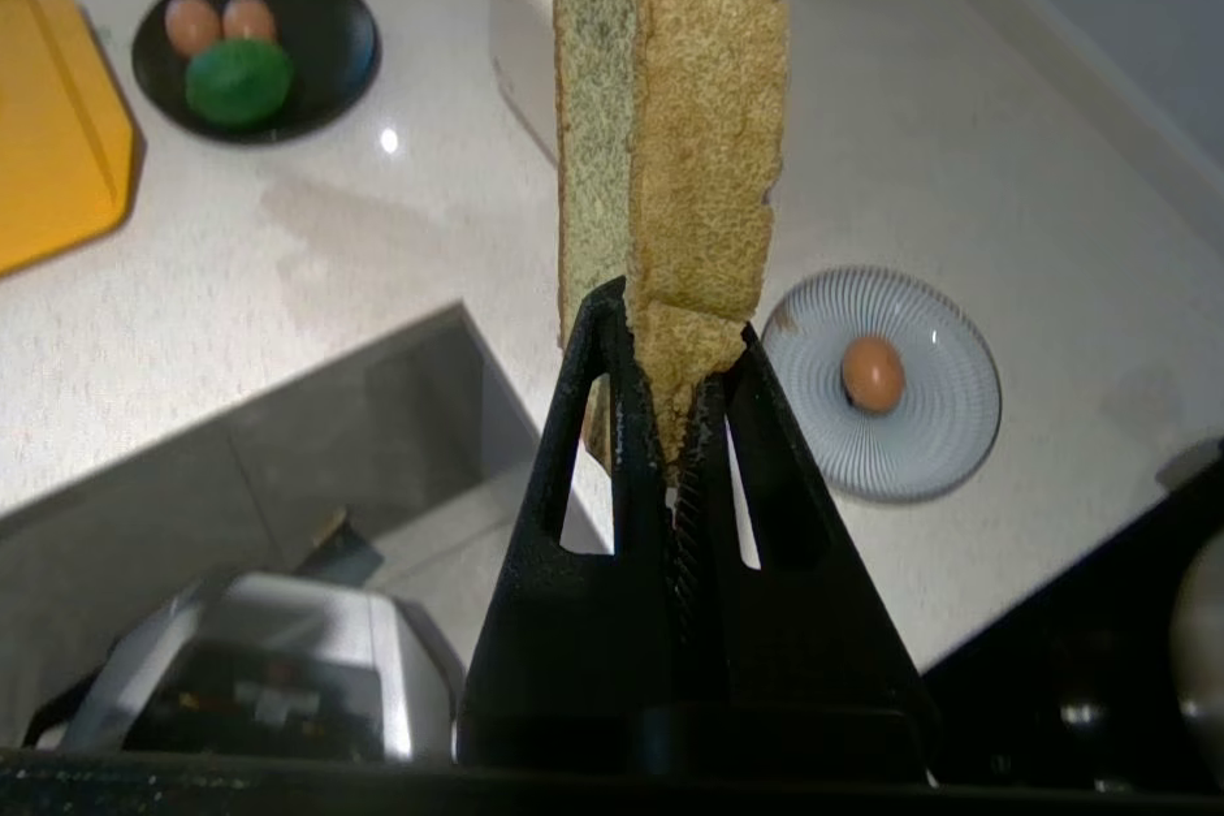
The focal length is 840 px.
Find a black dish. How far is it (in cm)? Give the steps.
Pixel: (328, 26)
Edges: (133, 63), (380, 41)
Span in pixels = sqrt((380 - 133)^2 + (63 - 41)^2) = 248 px
Actual span: about 20.6 cm
Depth = focal length * actual span / span in pixels = 840 * 20.6 / 248 = 69.8 cm
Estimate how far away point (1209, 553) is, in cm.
54.8
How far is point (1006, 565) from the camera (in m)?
0.591
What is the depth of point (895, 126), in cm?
75.2
